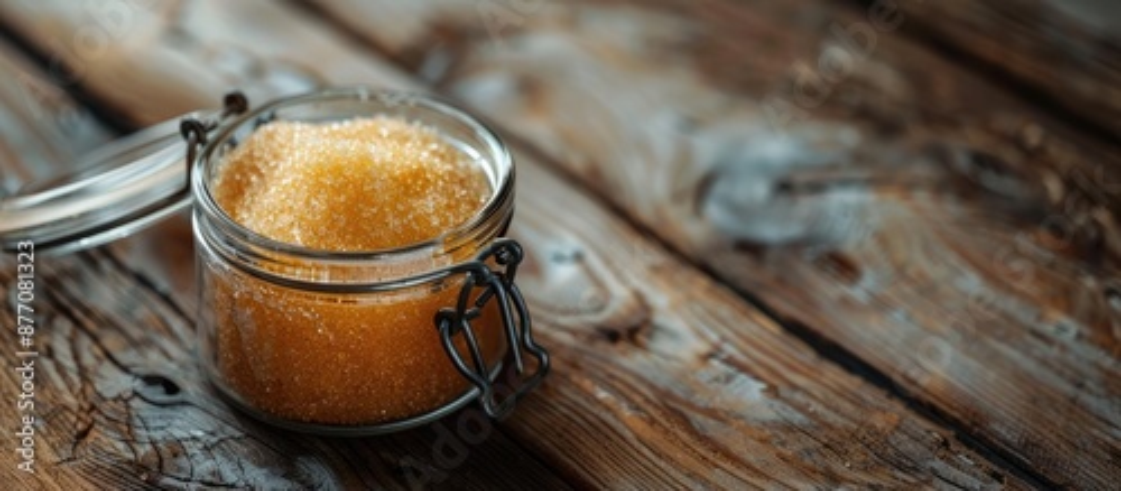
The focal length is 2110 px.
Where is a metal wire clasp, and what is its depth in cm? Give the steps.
Position in the image: (510, 326)
Endpoints: (487, 247), (501, 418)
Size in the image = sqrt((501 - 487)**2 + (418 - 247)**2) = 172 px
Physical size ~ 4.4 cm
Distance from the camera = focal length * physical size / size in the image = 2110 * 4.4 / 172 = 54.0 cm
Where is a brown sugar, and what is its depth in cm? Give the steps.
Position in the image: (344, 218)
Endpoints: (326, 422), (359, 119)
Size in the image = sqrt((359 - 326)**2 + (422 - 119)**2) = 305 px
Physical size ~ 7.9 cm
Distance from the camera = focal length * physical size / size in the image = 2110 * 7.9 / 305 = 54.7 cm
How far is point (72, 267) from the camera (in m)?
0.62
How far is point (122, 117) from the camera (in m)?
0.69
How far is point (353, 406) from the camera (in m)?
0.56
